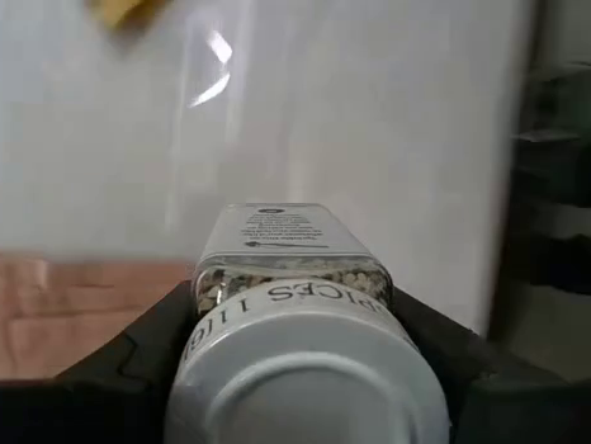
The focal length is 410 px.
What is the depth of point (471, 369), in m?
0.062
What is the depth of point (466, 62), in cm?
29.1
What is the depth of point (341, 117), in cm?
28.4
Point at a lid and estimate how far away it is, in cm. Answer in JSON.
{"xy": [306, 381], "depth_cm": 6.3}
